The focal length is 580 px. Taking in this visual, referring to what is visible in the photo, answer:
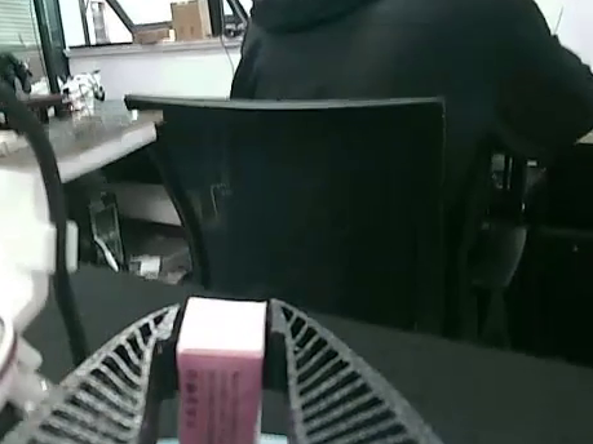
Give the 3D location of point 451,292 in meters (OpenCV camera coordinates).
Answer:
(0.236, 0.107, 0.893)

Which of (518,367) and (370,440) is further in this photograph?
(518,367)

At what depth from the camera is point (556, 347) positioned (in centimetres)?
164.2

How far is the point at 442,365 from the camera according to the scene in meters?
0.432

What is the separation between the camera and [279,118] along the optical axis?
2.379 feet

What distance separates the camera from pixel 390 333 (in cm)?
47.9

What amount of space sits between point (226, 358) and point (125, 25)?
2.955m

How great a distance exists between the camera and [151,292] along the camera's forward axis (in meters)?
0.577

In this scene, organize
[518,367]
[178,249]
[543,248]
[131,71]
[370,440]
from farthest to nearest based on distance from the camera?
[131,71]
[178,249]
[543,248]
[518,367]
[370,440]

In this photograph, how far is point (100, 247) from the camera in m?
2.062

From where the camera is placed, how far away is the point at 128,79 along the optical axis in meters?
2.734

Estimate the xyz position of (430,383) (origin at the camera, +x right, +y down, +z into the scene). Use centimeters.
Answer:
(9.4, 11.4, 41.1)

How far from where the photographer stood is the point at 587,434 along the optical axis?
356 millimetres

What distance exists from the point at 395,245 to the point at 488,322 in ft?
0.914

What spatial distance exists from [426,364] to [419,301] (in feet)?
1.183

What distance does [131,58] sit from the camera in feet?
8.837

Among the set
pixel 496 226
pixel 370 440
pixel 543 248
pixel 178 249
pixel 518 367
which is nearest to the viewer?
pixel 370 440

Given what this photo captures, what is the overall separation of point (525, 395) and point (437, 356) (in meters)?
0.069

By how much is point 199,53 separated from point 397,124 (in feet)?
6.578

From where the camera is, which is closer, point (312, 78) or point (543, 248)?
point (312, 78)

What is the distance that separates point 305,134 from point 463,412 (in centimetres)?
42.4

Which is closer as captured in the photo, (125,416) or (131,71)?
(125,416)

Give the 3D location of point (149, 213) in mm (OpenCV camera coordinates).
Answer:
(-596, -34, 2338)
